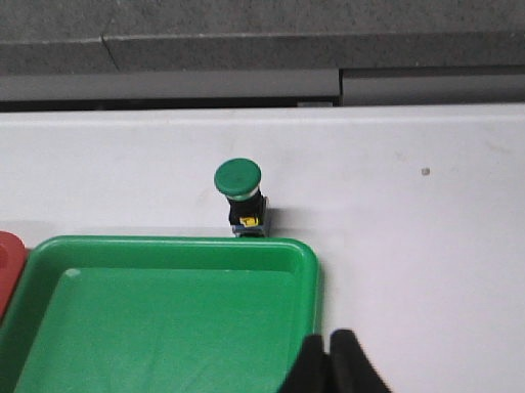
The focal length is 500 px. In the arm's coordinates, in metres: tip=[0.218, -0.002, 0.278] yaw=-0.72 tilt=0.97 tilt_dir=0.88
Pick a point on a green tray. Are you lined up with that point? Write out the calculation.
Green tray: pixel (146, 348)
Going straight down, the gripper lands: below the picture
Gap right in the picture ~ -0.164 m
Gap up in the picture ~ 0.119 m
Picture right, in the arm's axes = (cos(yaw), sin(yaw)) = (cos(-0.72), sin(-0.72)) = (0.752, -0.659)
Picture up, in the arm's axes = (-sin(yaw), cos(yaw)) = (0.659, 0.752)
Move = gap right * picture right + gap up * picture up = -0.164 * (0.752, -0.659) + 0.119 * (0.659, 0.752) = (-0.045, 0.198) m
New position = tip + move = (0.218, -0.002) + (-0.045, 0.198) = (0.173, 0.196) m
Length of the move = sqrt((-0.045)**2 + 0.198**2) = 0.203 m
Lined up (within 0.02 m)? 0.203 >= 0.02, so no
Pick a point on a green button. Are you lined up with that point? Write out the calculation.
Green button: pixel (237, 178)
Going straight down, the gripper lands: below the picture
Gap right in the picture ~ -0.084 m
Gap up in the picture ~ 0.227 m
Picture right, in the arm's axes = (cos(yaw), sin(yaw)) = (cos(-0.72), sin(-0.72)) = (0.752, -0.659)
Picture up, in the arm's axes = (-sin(yaw), cos(yaw)) = (0.659, 0.752)
Move = gap right * picture right + gap up * picture up = -0.084 * (0.752, -0.659) + 0.227 * (0.659, 0.752) = (0.086, 0.226) m
New position = tip + move = (0.218, -0.002) + (0.086, 0.226) = (0.304, 0.224) m
Length of the move = sqrt(0.086**2 + 0.226**2) = 0.242 m
Lined up (within 0.02 m)? 0.242 >= 0.02, so no
